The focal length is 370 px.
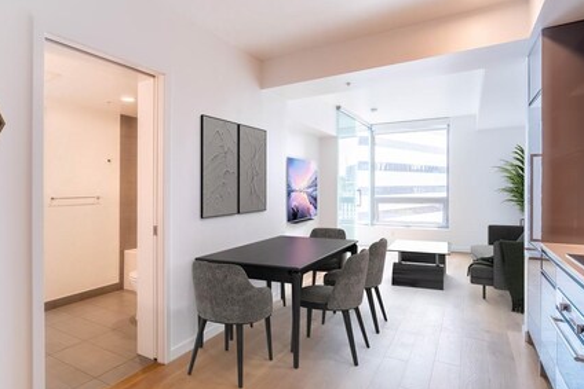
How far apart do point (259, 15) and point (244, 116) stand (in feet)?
3.38

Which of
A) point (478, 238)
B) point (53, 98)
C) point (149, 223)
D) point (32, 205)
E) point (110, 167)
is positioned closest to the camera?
point (32, 205)

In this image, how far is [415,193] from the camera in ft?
28.1

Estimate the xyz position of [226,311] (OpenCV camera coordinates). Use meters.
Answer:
(-0.46, 0.79, 2.50)

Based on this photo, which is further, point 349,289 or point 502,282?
point 502,282

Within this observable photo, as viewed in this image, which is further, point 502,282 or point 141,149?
point 502,282

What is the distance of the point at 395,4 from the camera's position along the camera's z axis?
9.50 ft

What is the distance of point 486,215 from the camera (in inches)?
314

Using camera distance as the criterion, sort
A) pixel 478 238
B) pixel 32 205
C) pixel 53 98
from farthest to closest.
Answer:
pixel 478 238
pixel 53 98
pixel 32 205

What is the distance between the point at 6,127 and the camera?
161cm

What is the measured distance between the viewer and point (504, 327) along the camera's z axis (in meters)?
3.82

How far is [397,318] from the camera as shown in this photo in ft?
12.9

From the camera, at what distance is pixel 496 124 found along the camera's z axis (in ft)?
24.2

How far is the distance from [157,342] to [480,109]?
5.50 meters

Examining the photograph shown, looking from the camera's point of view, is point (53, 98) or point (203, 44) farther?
point (53, 98)

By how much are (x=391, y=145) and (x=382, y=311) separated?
18.1ft

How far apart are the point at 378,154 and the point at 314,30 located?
5.75m

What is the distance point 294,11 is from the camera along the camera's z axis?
2914 millimetres

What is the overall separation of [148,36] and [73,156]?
2342mm

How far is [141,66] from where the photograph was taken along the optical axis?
96.1 inches

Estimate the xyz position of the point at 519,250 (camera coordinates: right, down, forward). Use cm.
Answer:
(223, 56, 414)

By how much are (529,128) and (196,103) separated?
108 inches

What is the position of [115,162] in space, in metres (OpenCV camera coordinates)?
(-2.35, -0.42, 4.56)
